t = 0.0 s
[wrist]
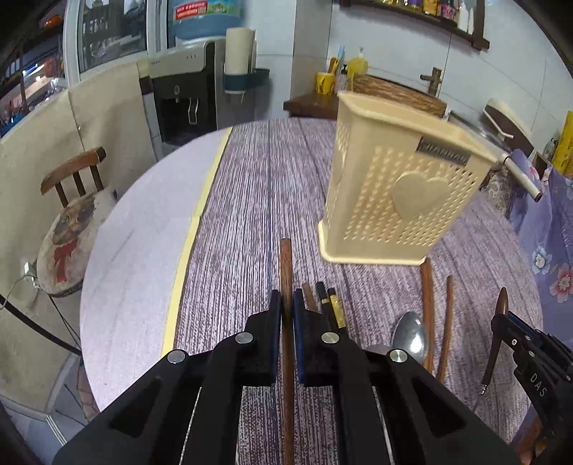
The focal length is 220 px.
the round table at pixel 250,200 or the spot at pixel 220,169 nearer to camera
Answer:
the round table at pixel 250,200
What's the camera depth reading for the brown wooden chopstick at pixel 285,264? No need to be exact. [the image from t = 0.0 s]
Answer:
5 inches
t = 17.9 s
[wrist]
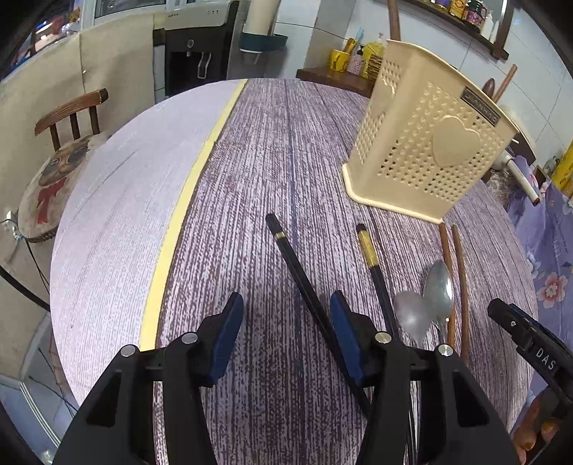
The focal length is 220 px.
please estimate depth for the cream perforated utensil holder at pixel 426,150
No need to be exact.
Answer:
6 inches
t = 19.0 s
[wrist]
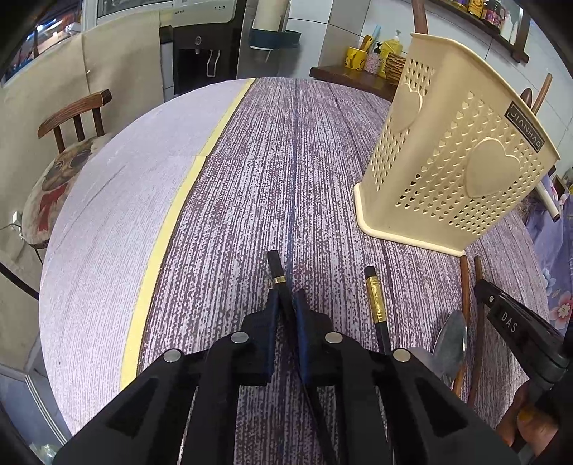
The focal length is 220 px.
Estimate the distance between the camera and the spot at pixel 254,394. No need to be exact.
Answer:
4 inches
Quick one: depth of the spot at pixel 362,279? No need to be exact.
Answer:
6 inches
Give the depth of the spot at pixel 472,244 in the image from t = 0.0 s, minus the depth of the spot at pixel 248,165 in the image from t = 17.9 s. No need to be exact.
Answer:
2 inches
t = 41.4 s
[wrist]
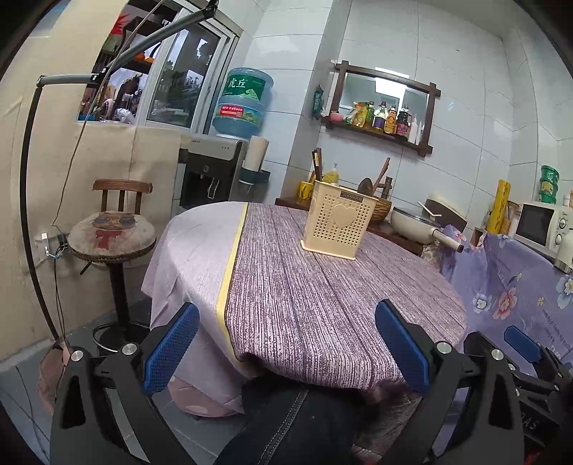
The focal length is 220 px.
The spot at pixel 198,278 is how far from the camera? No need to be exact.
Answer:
11 inches
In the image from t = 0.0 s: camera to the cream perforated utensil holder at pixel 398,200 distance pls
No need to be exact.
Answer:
6 inches
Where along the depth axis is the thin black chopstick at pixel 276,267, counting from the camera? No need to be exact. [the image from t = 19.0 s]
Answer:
5 inches
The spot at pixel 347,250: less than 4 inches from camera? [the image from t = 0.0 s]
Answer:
no
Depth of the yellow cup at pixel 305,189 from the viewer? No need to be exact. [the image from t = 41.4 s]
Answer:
53 inches
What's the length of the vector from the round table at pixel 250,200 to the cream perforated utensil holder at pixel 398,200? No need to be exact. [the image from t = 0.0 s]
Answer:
7 inches
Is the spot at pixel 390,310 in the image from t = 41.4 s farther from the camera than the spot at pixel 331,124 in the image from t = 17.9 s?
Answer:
no
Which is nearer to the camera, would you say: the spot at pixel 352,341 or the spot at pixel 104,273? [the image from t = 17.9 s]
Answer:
the spot at pixel 352,341
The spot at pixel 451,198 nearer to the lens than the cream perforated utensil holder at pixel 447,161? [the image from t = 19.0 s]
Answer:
no
